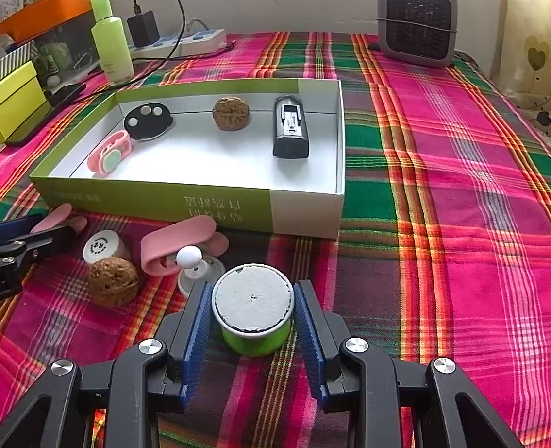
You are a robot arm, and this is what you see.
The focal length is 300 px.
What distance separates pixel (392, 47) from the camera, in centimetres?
About 35.1 cm.
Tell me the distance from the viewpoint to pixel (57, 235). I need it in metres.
Pixel (57, 235) sits about 0.159 m away.
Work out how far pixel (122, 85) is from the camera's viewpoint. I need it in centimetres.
It's about 37.6 cm away.
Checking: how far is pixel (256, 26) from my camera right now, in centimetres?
It's 55.0 cm away.
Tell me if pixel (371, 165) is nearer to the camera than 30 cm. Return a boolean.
True
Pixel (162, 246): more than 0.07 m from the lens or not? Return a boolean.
True
